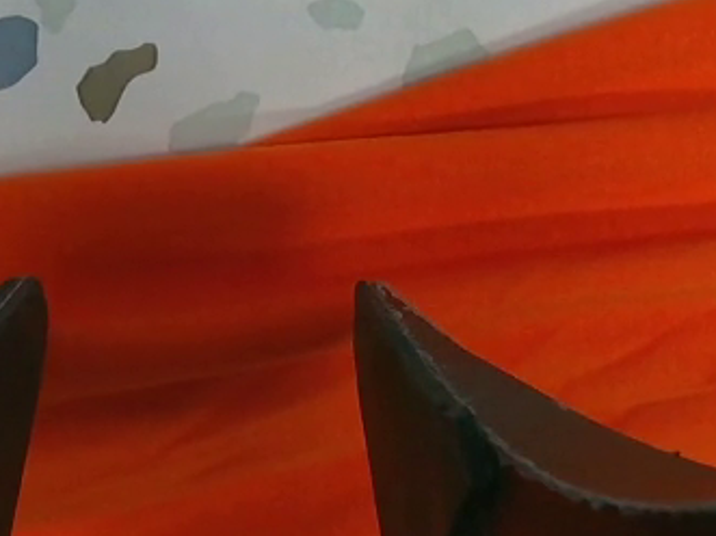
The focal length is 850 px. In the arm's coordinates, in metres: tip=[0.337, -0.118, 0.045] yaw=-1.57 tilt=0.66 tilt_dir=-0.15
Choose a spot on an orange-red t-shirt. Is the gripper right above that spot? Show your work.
Orange-red t-shirt: pixel (619, 206)
Going straight down, the gripper lands at: (185, 250)
Gap right in the image ≈ 0.095 m
Gap up in the image ≈ 0.008 m
Image right, in the arm's axes = (cos(yaw), sin(yaw)) = (cos(-1.57), sin(-1.57)) = (0.001, -1.000)
Image up, in the arm's axes = (-sin(yaw), cos(yaw)) = (1.000, 0.001)
Move = gap right * image right + gap up * image up = 0.095 * (0.001, -1.000) + 0.008 * (1.000, 0.001) = (0.008, -0.095) m
Goal = tip + move = (0.337, -0.118) + (0.008, -0.095) = (0.345, -0.213) m
Length of the move = sqrt(0.008^2 + (-0.095)^2) = 0.095 m
Lined up (within 0.02 m)? 0.095 >= 0.02, so no
